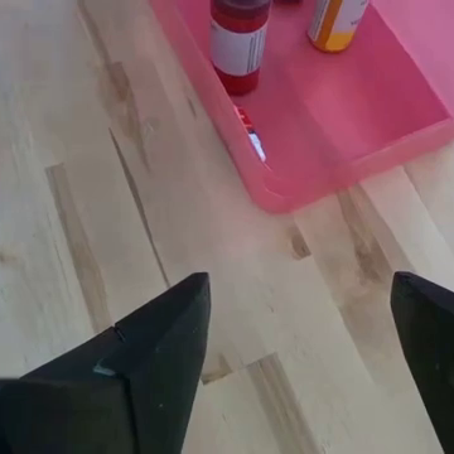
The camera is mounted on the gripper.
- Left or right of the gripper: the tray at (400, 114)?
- Right
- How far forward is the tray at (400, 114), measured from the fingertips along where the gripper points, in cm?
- Around 21.4 centimeters
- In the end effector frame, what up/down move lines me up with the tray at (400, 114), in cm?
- 2.7 centimeters up
